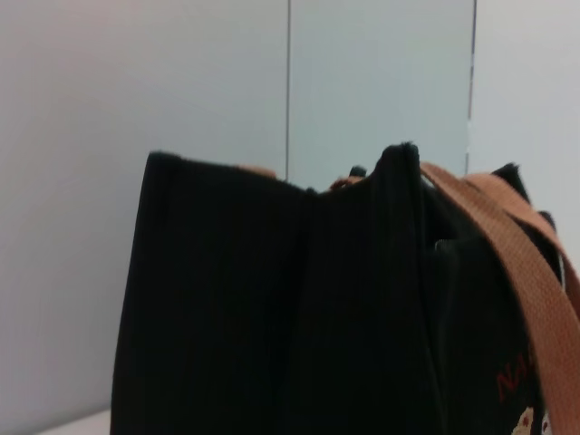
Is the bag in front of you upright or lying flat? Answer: Upright
Camera distance of the pale panelled wall at (181, 82)? Answer: Roughly 48.9 cm
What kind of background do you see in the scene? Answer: There is a plain, pale wall or panelled surface with thin vertical seams.
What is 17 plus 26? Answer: 43
the depth at pixel (16, 336)? Answer: Roughly 42.2 cm
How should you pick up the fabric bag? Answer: Grip it by its straps and lift slowly, since the soft fabric can sag and shift.
